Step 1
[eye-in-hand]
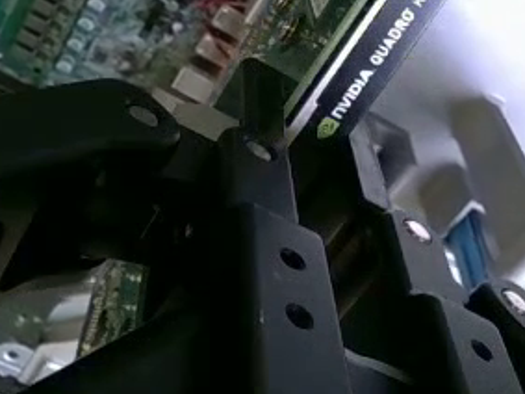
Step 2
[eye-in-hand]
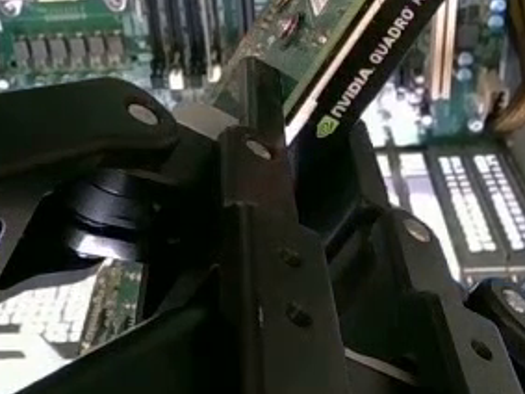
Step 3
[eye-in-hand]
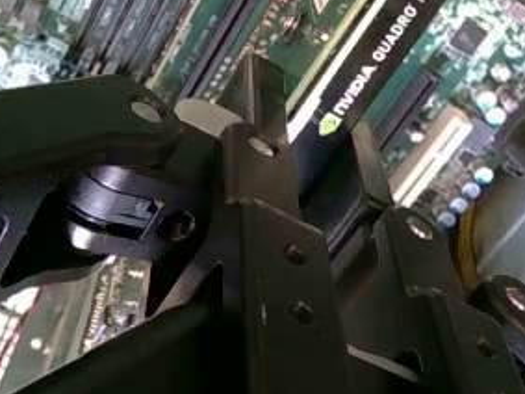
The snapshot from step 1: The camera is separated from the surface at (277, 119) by 5.1 inches.
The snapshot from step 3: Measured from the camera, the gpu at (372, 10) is 5.2 inches away.
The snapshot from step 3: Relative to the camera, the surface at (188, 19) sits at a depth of 11.3 inches.
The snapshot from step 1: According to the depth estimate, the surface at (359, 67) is 5.1 inches from the camera.
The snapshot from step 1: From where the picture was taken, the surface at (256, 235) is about 3.6 inches away.
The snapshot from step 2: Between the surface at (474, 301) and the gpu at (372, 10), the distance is 2.1 inches.
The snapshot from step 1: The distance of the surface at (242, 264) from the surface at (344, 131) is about 2.1 inches.
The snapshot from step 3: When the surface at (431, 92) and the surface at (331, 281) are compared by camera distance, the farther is the surface at (431, 92).
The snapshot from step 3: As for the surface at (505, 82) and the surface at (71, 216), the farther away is the surface at (505, 82).
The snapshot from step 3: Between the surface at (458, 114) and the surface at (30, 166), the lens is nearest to the surface at (30, 166).
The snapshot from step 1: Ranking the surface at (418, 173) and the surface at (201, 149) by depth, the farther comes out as the surface at (418, 173).
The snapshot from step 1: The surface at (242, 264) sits 3.4 inches from the camera.
